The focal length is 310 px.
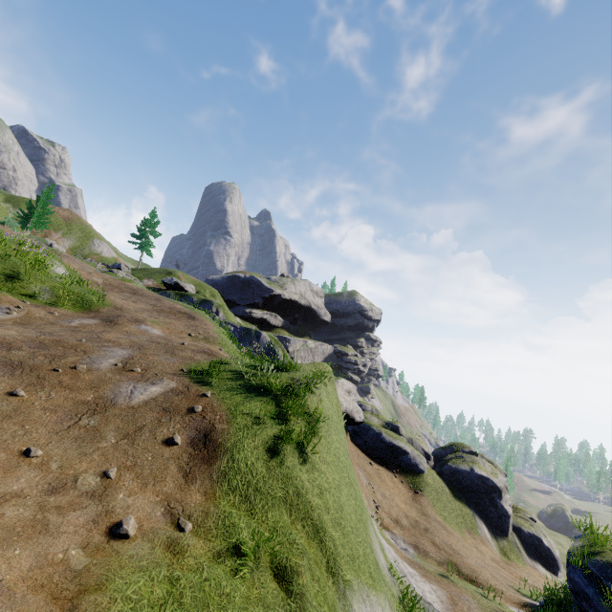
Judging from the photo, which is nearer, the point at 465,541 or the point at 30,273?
the point at 30,273

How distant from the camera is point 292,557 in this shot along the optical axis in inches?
226

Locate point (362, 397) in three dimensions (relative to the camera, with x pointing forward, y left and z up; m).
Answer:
(76.25, -14.18, -22.76)

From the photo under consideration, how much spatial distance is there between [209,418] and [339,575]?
4.44 metres

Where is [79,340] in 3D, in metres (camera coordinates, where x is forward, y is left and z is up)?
(10.34, 7.64, -1.18)

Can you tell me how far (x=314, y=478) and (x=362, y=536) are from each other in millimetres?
2665

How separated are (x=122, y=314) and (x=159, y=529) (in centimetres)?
1407

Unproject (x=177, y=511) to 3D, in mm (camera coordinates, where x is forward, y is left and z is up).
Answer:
(5438, 2285, -3645)

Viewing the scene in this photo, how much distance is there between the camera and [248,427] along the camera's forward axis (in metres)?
7.73

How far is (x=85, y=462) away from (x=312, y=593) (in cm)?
471

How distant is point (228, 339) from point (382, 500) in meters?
14.3

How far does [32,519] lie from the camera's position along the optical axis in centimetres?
413

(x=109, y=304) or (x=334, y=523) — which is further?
(x=109, y=304)

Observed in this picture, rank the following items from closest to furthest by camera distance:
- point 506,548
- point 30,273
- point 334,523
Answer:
point 334,523
point 30,273
point 506,548

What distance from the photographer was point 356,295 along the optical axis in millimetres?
77000

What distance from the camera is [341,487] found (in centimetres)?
909

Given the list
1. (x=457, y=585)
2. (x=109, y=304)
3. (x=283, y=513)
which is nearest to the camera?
(x=283, y=513)

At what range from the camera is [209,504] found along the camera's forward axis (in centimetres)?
582

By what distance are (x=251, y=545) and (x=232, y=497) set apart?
1019mm

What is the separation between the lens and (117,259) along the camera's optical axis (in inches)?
2409

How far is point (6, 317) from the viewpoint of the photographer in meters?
11.3

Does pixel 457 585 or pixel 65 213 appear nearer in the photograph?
pixel 457 585

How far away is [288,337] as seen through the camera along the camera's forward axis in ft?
187
